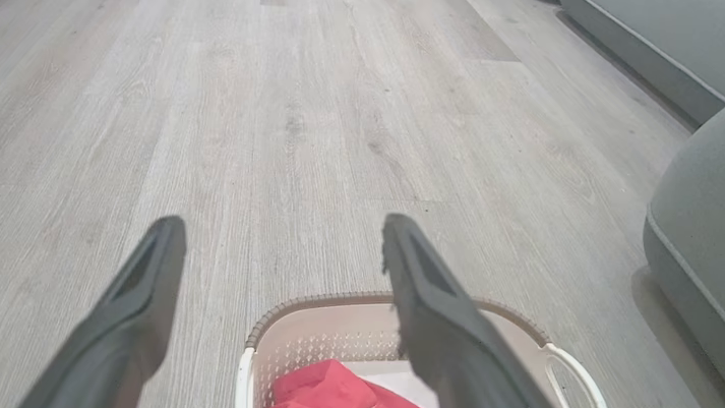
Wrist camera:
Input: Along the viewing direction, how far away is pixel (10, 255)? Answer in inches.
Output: ~26.1 inches
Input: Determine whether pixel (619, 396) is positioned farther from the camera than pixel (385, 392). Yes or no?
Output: yes
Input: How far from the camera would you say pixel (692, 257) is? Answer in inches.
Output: ~26.8 inches
